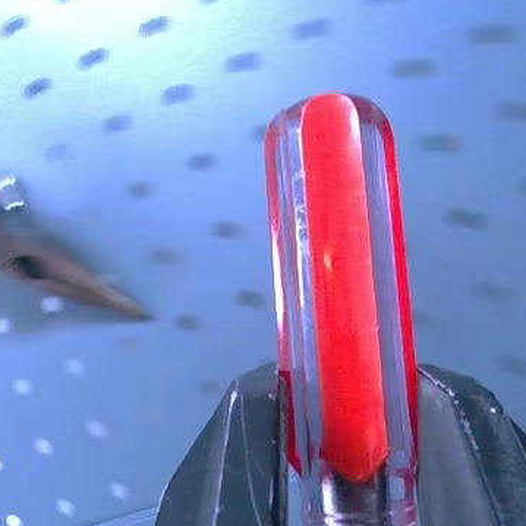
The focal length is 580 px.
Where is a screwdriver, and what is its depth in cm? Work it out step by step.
Location: (337, 287)
Opposite edges: (279, 365), (414, 356)
Span in the image = √((414 - 279)² + (365 - 356)²) = 135 px
Actual span ≈ 2.2 cm
Distance = focal length × actual span / span in the image = 580 × 2.2 / 135 = 9.5 cm
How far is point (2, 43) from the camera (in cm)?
19.1
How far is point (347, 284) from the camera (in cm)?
9.4
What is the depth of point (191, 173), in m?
0.185
